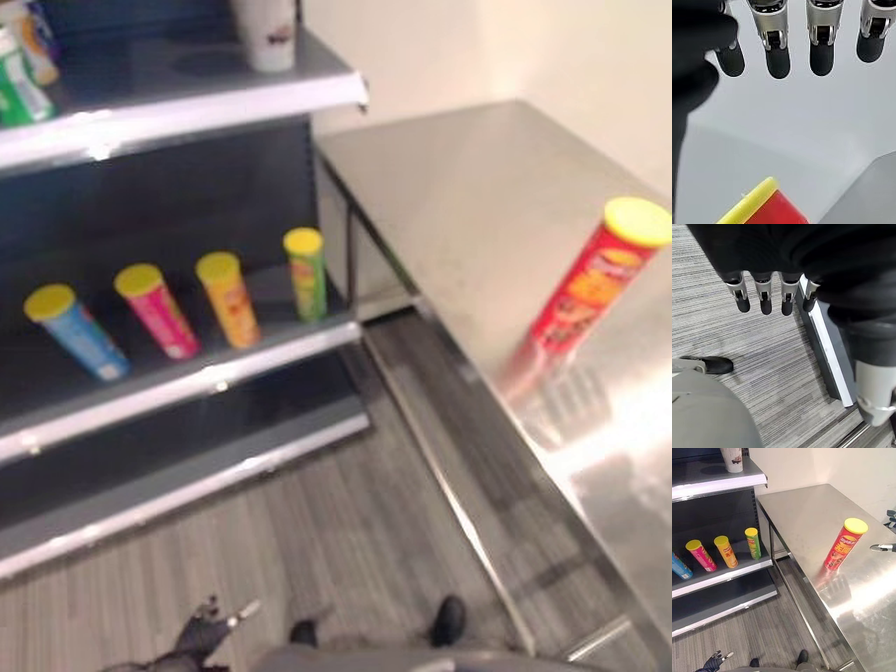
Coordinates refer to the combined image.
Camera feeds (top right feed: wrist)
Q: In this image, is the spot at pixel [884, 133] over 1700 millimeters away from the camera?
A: nope
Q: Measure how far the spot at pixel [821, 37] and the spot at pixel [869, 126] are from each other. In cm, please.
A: approximately 76.6 centimeters
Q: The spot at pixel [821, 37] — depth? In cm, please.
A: approximately 15.3 centimeters
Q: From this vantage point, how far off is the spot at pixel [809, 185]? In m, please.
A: approximately 0.811 meters
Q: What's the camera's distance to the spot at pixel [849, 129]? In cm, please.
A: approximately 86.9 centimeters
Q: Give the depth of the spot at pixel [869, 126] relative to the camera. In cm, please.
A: approximately 88.1 centimeters
